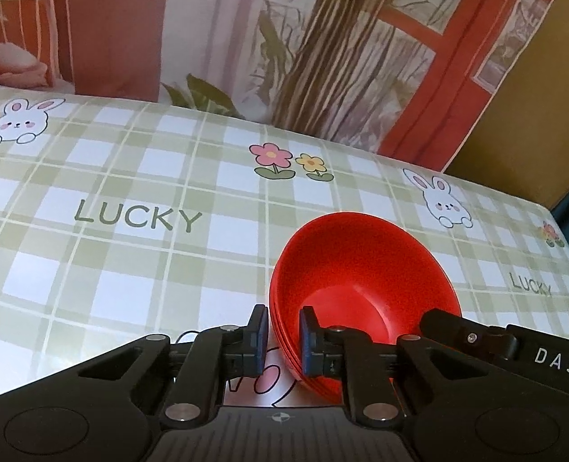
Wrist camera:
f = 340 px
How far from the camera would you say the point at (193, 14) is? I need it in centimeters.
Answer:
That's 26.3 centimeters.
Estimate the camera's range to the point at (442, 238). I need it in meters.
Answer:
0.302 meters or so.
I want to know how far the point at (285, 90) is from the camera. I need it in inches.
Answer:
That's 13.6 inches.
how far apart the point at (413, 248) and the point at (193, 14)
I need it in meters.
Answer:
Roughly 0.281 meters in a straight line.
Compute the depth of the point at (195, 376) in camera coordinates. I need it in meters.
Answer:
It's about 0.072 meters away.
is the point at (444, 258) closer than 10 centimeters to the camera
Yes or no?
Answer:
No
